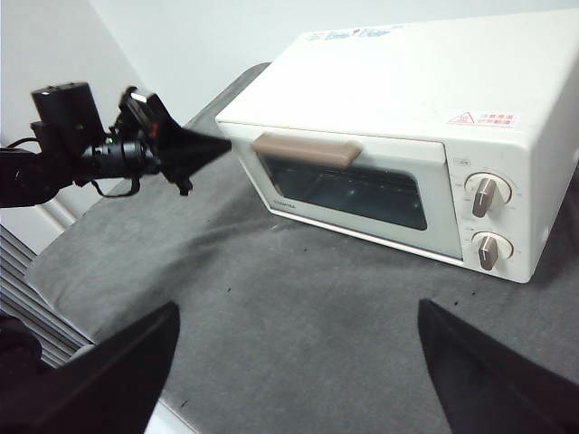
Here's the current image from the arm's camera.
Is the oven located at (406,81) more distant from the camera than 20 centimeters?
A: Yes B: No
A
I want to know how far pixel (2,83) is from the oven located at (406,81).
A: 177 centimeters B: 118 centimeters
B
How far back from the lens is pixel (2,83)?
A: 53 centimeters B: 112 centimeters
B
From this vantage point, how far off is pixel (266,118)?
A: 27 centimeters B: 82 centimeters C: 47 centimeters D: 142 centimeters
C
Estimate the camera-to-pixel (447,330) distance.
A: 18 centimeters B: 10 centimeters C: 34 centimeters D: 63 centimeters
B
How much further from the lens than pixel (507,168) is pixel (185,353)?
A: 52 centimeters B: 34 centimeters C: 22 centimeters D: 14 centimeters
C
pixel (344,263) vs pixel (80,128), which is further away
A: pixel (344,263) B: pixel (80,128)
A
